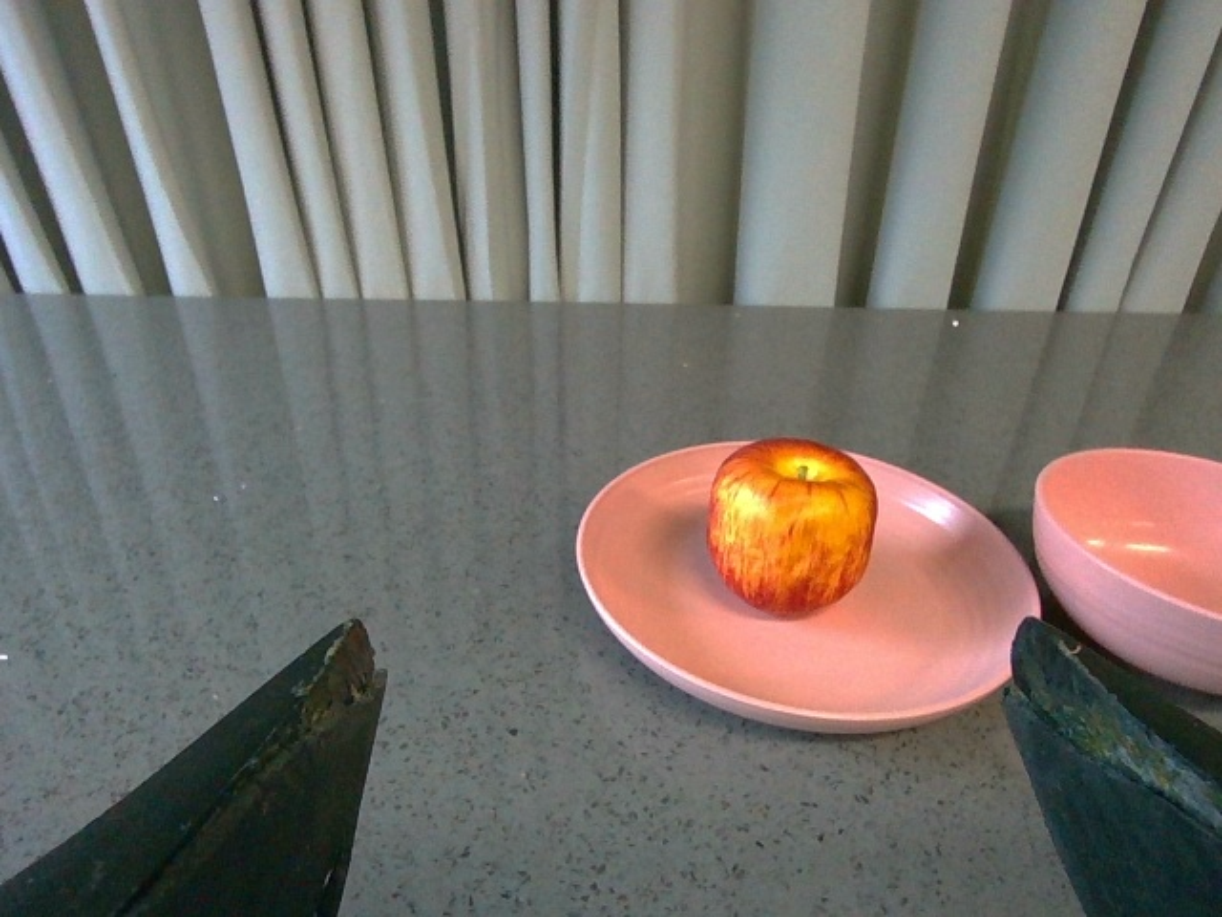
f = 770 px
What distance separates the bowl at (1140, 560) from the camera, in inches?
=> 14.2 inches
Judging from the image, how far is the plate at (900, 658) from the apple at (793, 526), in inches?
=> 2.9 inches
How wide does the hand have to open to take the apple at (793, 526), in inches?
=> 2.6 inches
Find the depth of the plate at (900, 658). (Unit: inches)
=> 12.1 inches
